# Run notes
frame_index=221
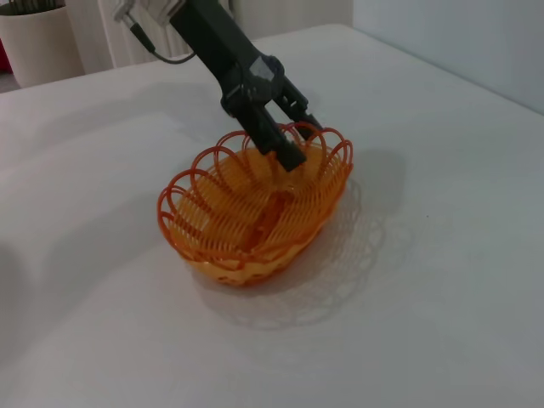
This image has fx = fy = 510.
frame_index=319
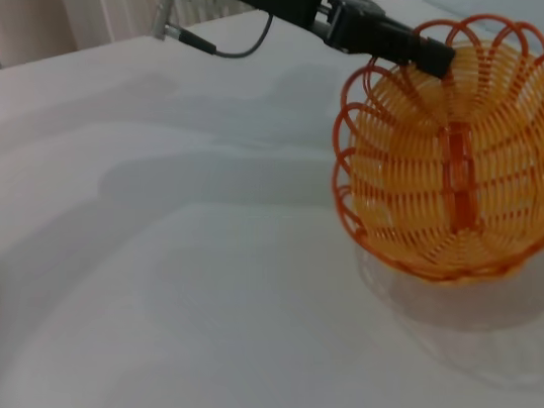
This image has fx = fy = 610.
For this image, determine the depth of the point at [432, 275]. That's 323 mm.
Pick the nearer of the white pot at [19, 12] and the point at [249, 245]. The point at [249, 245] is nearer.
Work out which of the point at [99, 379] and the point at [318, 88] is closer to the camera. Looks like the point at [99, 379].
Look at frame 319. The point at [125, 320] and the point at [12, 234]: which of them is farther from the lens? The more distant is the point at [12, 234].
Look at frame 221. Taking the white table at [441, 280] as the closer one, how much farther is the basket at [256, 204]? It's 53 mm deeper.
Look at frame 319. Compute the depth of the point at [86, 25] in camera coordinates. It's about 1547 mm away.
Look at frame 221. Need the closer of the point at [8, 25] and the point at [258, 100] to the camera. The point at [258, 100], I think.
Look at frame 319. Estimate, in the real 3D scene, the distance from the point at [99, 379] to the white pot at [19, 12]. Around 1486 mm.
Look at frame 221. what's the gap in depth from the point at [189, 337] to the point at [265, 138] Just about 65 mm.
